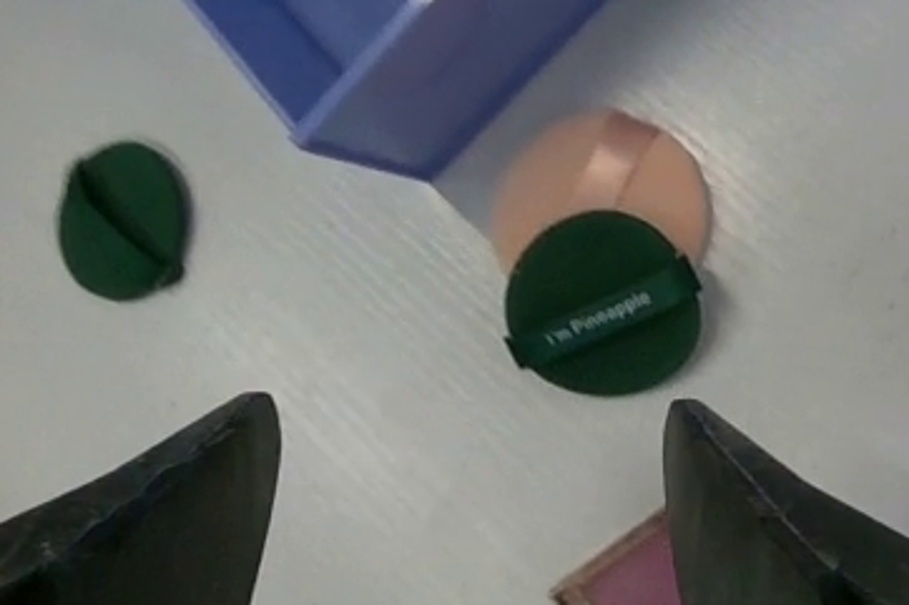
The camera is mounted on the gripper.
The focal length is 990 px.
If the small pink palette at [618, 601] were shoved to the left across the picture, would it head toward the edge or the middle?
the middle
Would the centre of the photo get closer to the dark green round compact at [601, 299] if the dark green round compact at [601, 299] were nudged slightly rightward?
no
Treating the picture as a map oriented with north at the top, which is further south: the dark green round compact at [601, 299] or the small pink palette at [618, 601]?
the small pink palette
Of the two upright gridlines in a rule-of-thirds overlay, which one, left or right, is closer to the small pink palette at [618, 601]?
right
